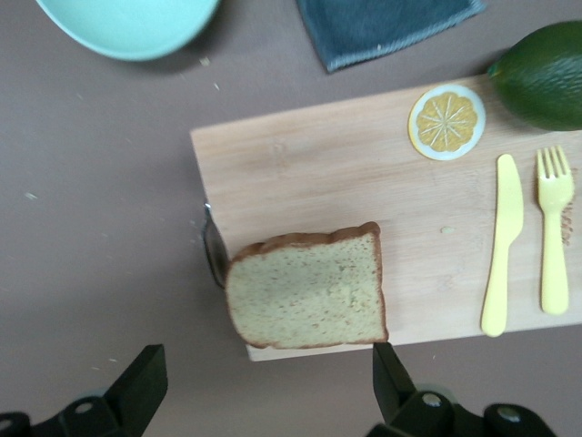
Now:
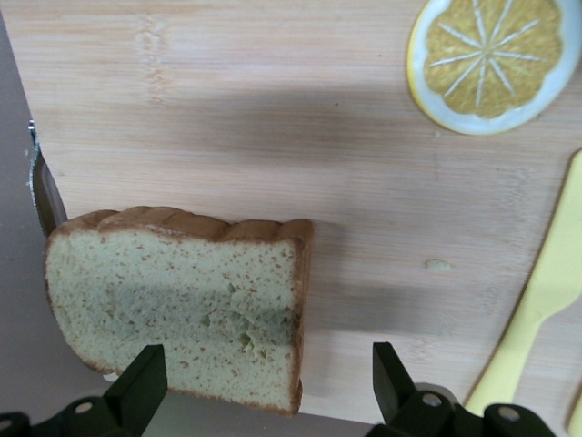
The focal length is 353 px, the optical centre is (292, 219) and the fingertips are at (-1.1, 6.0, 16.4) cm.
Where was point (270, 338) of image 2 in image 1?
[366, 293]
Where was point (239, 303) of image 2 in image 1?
[346, 276]
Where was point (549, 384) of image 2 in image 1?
[524, 284]
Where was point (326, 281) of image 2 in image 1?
[389, 254]
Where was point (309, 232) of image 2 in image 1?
[377, 226]
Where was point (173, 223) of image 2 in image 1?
[303, 239]
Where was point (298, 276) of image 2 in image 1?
[377, 251]
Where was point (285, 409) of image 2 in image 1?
[381, 338]
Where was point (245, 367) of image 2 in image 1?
[353, 316]
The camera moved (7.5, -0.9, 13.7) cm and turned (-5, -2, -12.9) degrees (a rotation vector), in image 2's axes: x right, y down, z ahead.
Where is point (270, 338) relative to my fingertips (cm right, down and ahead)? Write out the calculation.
Same point in image 1: (366, 293)
Lens distortion: small
Corrected for the turn = (366, 293) rotated by (5, 2, 12.9) degrees = (363, 278)
Parallax in x = 363 − 270 = 93 px
Pixels from centre = 363 − 292 = 71 px
Depth = (focal length × move right − pixels from centre × move ahead) ÷ parallax = (353 × 7.5 − 71 × 13.7) ÷ 93 = (2647.5 − 972.7) ÷ 93 = 1674.8 ÷ 93 = 18.0 cm
Right of the camera = (x − centre x) × depth ÷ focal length = (270 − 292) × 18.0 ÷ 353 = -1.1 cm
Down from the camera = (y − centre y) × depth ÷ focal length = (338 − 219) × 18.0 ÷ 353 = 6.1 cm
Offset = (right, down, depth) − fingertips = (-1.1, 6.1, 18.0) − (-1.1, 6.0, 16.4) = (0.0, 0.1, 1.6) cm
Between the fingers? no
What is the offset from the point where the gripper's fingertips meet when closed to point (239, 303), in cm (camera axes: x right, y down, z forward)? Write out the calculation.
Same point in image 1: (346, 276)
Lens distortion: small
Corrected for the turn = (346, 276) rotated by (5, 2, 12.9) degrees = (347, 257)
Parallax in x = 347 − 239 = 108 px
Pixels from centre = 347 − 292 = 55 px
Depth = (focal length × move right − pixels from centre × move ahead) ÷ parallax = (353 × 7.5 − 55 × 13.7) ÷ 108 = (2647.5 − 753.5) ÷ 108 = 1894 ÷ 108 = 17.5 cm
Right of the camera = (x − centre x) × depth ÷ focal length = (239 − 292) × 17.5 ÷ 353 = -2.6 cm
Down from the camera = (y − centre y) × depth ÷ focal length = (303 − 219) × 17.5 ÷ 353 = 4.2 cm
Offset = (right, down, depth) − fingertips = (-2.6, 4.2, 17.5) − (-1.1, 6.0, 16.4) = (-1.5, -1.8, 1.1) cm
Between the fingers? maybe
